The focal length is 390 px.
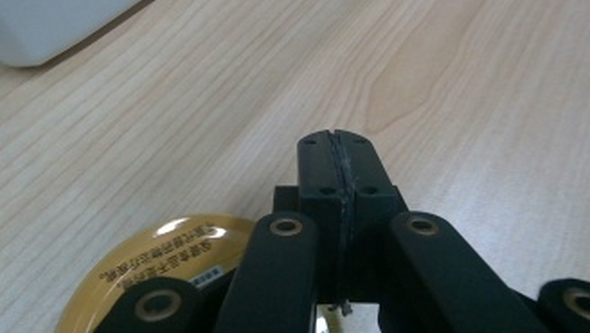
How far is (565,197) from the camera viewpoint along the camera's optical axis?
5.82 inches

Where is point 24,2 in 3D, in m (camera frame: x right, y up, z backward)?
(-0.089, 0.054, -0.125)

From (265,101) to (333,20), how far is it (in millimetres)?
55

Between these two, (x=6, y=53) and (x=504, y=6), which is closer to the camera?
(x=6, y=53)

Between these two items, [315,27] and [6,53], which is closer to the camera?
[6,53]

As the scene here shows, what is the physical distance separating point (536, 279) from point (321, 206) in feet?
0.321

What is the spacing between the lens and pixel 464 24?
0.600 feet

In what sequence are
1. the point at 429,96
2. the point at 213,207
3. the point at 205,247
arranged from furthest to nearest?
the point at 429,96 > the point at 213,207 > the point at 205,247

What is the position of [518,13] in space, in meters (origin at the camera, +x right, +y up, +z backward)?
(0.111, 0.076, -0.190)

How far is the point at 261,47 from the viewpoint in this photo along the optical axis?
6.48 inches

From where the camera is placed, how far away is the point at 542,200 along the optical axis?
14.6 cm

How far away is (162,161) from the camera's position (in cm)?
13.8

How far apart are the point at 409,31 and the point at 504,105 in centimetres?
5.3

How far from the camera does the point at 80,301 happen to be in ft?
0.363

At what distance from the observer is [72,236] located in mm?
125

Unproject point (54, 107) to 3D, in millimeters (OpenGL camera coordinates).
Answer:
(-89, 22, -143)

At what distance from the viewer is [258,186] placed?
0.138 metres

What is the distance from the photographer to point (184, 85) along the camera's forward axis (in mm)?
153

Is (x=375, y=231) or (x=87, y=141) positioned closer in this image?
(x=375, y=231)

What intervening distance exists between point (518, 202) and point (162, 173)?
0.130 m

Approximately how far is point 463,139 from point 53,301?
0.152m

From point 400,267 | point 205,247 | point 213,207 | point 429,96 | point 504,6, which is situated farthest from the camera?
point 504,6

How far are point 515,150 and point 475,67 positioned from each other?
0.042 m
